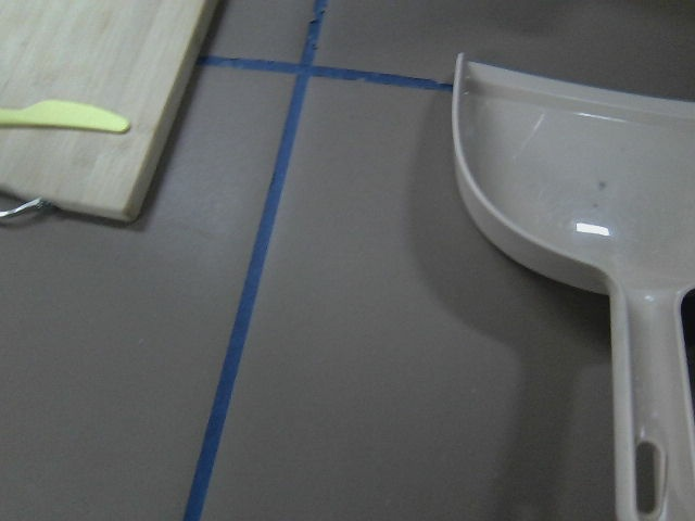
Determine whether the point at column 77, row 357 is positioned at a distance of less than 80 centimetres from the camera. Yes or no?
yes
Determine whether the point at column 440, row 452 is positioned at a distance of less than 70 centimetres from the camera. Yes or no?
yes
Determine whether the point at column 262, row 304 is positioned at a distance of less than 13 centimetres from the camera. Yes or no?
no
